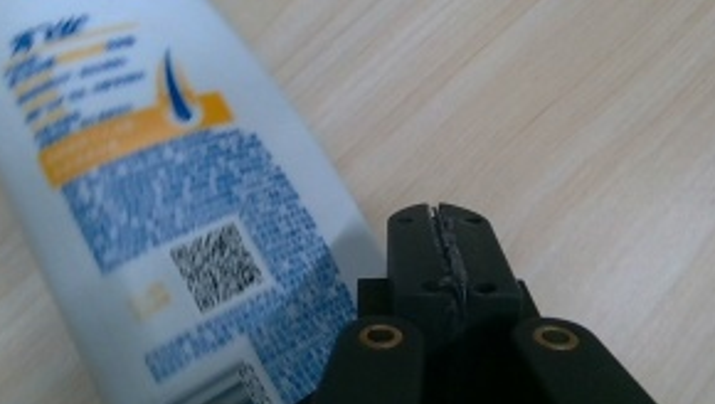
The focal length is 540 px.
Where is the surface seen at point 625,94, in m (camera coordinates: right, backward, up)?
(0.080, -0.155, 0.032)

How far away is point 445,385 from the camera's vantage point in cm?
7.8

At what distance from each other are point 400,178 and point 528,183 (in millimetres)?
36

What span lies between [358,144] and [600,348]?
0.09m

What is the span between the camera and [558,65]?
6.15 inches

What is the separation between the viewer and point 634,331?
0.446ft

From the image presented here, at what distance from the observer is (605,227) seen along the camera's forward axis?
0.470 feet

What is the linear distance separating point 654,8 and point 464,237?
12.6cm

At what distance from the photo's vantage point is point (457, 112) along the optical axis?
14.9 centimetres

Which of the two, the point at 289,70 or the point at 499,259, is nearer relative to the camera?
the point at 499,259

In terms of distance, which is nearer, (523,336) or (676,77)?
(523,336)

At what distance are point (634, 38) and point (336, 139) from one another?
3.90 inches

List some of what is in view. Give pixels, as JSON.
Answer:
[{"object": "bottle", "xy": [149, 203]}]

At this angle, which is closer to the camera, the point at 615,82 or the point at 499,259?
the point at 499,259

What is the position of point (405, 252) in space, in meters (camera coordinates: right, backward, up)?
(0.008, -0.087, -0.008)

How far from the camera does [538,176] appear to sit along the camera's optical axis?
0.478ft

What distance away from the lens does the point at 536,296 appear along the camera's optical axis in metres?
0.14

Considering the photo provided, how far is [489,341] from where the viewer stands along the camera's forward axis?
76 millimetres
